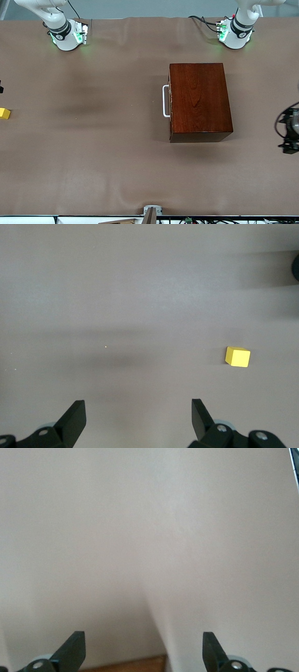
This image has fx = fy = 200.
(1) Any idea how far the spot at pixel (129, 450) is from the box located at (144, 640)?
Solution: 44.5cm.
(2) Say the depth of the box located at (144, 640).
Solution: 46.3cm.
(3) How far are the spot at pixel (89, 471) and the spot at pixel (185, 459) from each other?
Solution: 23.0cm.
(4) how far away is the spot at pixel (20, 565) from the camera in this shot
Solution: 51.3cm.
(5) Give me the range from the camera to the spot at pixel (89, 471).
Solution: 48.9cm.
